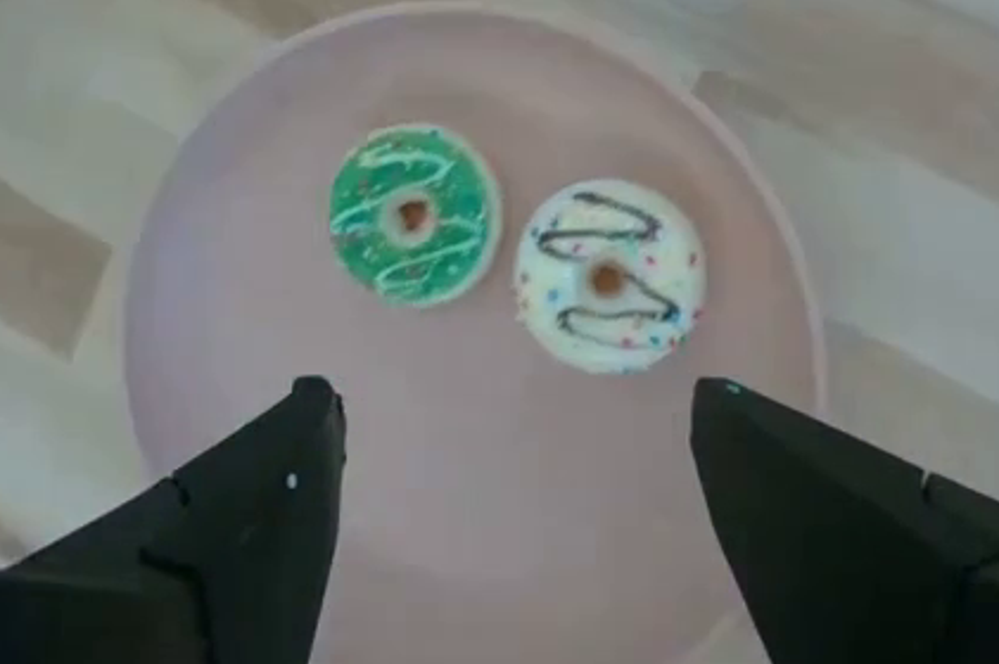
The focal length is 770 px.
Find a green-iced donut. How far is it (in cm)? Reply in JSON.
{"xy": [414, 216], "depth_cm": 20.6}
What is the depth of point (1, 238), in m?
0.273
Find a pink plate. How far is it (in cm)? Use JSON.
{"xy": [468, 558], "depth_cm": 22.9}
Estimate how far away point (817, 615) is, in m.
0.077
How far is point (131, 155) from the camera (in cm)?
25.4
